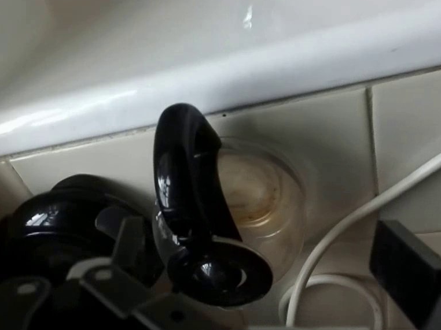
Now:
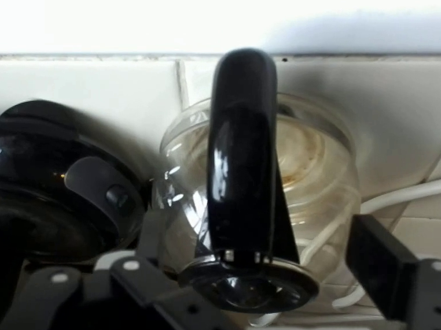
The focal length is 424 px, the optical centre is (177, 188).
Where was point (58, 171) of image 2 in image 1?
[91, 219]
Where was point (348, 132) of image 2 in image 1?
[289, 162]
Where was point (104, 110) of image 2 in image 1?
[121, 174]
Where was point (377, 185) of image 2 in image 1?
[341, 206]
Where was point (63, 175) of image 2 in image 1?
[94, 221]
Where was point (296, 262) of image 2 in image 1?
[239, 241]
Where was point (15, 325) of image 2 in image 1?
on the gripper
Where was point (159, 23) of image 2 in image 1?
[139, 106]
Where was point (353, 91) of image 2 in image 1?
[279, 128]
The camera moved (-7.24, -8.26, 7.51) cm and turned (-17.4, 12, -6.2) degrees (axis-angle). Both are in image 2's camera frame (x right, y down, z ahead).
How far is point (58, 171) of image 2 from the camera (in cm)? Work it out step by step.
Same point in image 1: (91, 219)
Lens distortion: small
Corrected for the turn = (91, 219) rotated by (17.4, -12, 6.2) degrees = (-7, 70)
Parallax in y = 70 - 171 = -101 px
Pixels from centre = 70 - 188 = -118 px
Depth = (focal length * move down - pixels from centre * move ahead) / parallax = (424 * (-8.26) - (-118) * 7.51) / (-101) = (-3502.24 - (-886.18)) / (-101) = -2616.06 / (-101) = 25.9 cm
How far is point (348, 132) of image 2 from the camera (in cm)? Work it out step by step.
Same point in image 1: (289, 162)
Lens distortion: small
Corrected for the turn = (289, 162) rotated by (17.4, -12, 6.2) degrees = (211, 37)
Parallax in x = 211 - 348 = -137 px
Pixels from centre = 211 - 177 = 34 px
Depth = (focal length * move right - pixels from centre * move ahead) / parallax = (424 * (-7.24) - 34 * 7.51) / (-137) = (-3069.76 - 255.34) / (-137) = -3325.1 / (-137) = 24.3 cm
